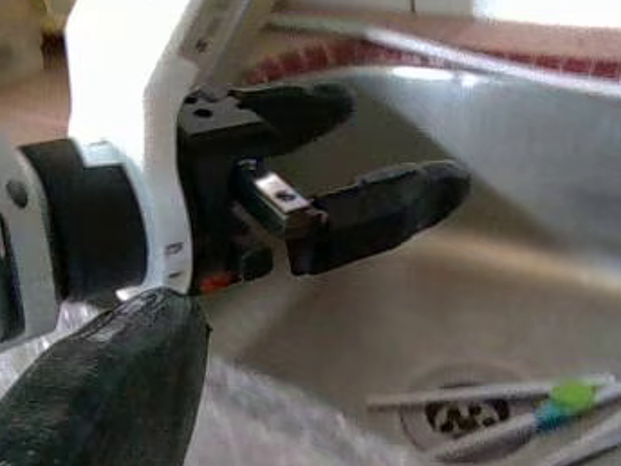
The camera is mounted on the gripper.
Q1. Estimate, in the real 3D scene, the distance from the utensils near column 553, row 412 to the point at column 85, row 262.
A1. about 0.304 metres

Q2. Depth estimate for the utensils near column 553, row 412, please.
A2. about 0.399 metres

Q3. What's the distance to the point at column 221, row 241 from the camera position?
A3. about 0.211 metres

Q4. Using depth, how far is the point at column 163, row 338 from the point at column 583, row 313?
A4. about 0.420 metres

